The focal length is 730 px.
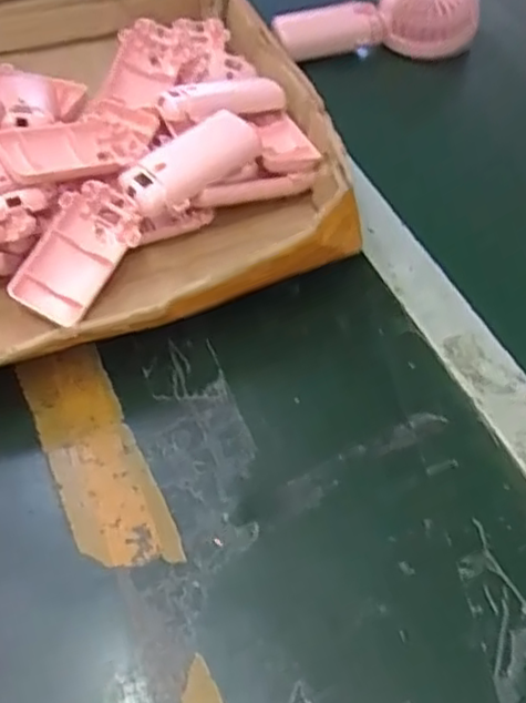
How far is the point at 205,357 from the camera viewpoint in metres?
0.463

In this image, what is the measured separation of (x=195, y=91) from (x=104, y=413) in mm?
254

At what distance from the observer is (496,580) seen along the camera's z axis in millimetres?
364

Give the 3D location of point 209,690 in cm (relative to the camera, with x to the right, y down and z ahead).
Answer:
(-2.4, 15.5, 32.8)

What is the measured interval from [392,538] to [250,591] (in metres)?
0.079

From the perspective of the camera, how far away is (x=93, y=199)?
48.2cm

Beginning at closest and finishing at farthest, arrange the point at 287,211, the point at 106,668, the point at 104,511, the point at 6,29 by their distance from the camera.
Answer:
the point at 106,668, the point at 104,511, the point at 287,211, the point at 6,29

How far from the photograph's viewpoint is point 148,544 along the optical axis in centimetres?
37.5

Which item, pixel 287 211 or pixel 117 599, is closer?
pixel 117 599

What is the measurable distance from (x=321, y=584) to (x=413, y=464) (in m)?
0.091

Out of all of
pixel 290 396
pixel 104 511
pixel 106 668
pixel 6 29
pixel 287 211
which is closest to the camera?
pixel 106 668

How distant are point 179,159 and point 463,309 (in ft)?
0.681

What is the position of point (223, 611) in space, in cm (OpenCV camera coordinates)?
(-2.0, 12.7, 35.2)

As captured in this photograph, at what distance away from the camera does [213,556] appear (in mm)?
369

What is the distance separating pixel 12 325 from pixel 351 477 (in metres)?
0.234

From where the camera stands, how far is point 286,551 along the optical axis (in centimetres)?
37.0

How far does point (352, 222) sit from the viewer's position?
0.475 meters

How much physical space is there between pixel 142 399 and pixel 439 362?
18.3cm

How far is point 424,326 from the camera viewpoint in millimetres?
480

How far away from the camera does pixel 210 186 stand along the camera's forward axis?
1.598 feet

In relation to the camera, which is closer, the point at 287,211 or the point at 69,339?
the point at 69,339

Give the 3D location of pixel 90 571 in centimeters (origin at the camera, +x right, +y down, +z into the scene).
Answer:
(-8.8, 11.2, 36.8)
